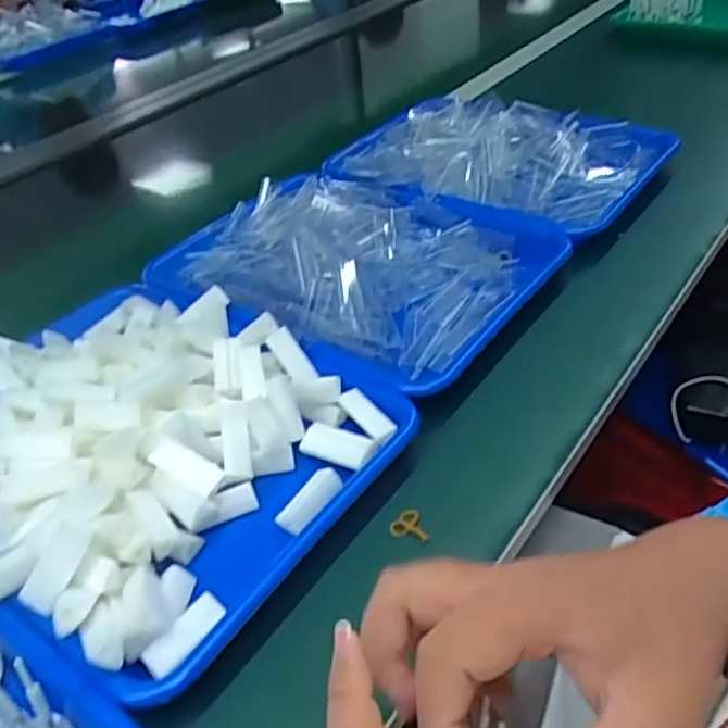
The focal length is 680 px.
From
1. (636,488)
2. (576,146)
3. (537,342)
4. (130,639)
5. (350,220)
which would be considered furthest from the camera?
(636,488)

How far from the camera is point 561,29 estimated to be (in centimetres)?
108.0

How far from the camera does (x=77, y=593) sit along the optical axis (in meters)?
0.360

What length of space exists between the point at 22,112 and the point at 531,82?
3.145 feet

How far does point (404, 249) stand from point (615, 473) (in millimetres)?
378

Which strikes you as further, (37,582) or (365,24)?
(365,24)

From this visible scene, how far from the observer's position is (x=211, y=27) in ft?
5.393

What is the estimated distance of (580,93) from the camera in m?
1.026

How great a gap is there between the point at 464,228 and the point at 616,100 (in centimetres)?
56.0

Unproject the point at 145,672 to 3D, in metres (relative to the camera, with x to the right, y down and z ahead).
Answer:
(-0.111, 0.157, 0.346)

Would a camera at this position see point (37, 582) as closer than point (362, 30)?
Yes

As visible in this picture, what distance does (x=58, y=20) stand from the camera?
4.321 ft

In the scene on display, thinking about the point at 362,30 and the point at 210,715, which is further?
the point at 362,30

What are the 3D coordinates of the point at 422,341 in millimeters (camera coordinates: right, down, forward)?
(45, -17, 525)

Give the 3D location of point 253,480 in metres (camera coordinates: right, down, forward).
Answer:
(-0.071, 0.075, 0.437)

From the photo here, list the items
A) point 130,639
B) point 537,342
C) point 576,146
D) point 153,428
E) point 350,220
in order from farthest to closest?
point 576,146
point 350,220
point 537,342
point 153,428
point 130,639

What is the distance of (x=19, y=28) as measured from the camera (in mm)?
1184

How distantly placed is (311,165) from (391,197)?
1.566 metres

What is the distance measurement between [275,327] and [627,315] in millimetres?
379

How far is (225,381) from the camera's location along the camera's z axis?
0.491 m

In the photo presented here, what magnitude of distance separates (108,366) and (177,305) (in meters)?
0.109

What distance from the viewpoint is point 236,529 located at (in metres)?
0.421

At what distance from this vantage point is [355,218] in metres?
0.640
